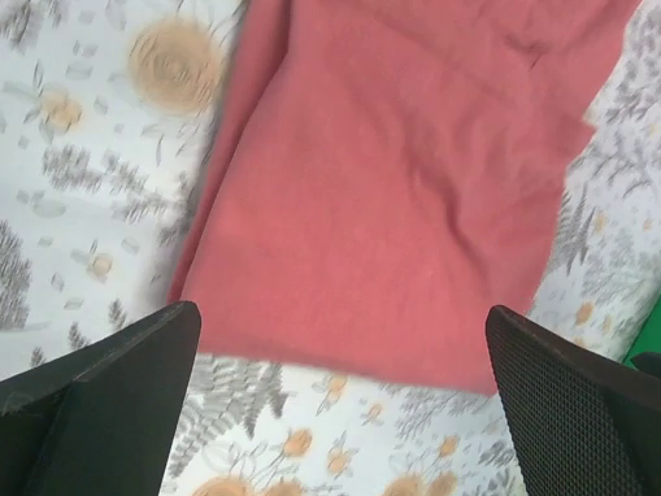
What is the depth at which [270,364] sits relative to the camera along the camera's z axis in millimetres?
287

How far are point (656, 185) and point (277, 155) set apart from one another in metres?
0.391

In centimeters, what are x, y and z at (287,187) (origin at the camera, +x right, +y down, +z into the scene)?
(-2.0, -2.9, 24.3)

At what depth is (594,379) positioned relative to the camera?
8.6 cm

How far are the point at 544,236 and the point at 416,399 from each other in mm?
144

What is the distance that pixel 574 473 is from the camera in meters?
0.090

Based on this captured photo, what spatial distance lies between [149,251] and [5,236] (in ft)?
0.187

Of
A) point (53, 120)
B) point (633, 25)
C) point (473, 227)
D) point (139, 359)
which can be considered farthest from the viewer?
point (633, 25)

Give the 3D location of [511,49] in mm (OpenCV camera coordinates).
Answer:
(101, -111, 282)

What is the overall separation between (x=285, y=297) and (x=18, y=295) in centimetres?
11.5

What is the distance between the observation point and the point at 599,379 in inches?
3.38

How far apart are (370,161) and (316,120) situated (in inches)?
1.56

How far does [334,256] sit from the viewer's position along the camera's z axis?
0.267m

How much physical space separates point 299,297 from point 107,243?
93 mm

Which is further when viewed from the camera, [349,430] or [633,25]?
[633,25]

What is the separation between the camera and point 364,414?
0.333m

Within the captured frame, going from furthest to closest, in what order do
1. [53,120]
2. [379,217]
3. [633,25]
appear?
[633,25] > [379,217] > [53,120]

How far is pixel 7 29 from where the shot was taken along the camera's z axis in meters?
0.192

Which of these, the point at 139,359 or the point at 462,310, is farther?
the point at 462,310

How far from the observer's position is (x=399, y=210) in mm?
287

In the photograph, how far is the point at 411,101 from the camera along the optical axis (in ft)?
0.842

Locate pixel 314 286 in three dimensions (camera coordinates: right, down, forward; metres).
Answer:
(-0.008, 0.020, 0.262)

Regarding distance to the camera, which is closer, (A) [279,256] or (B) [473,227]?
(A) [279,256]
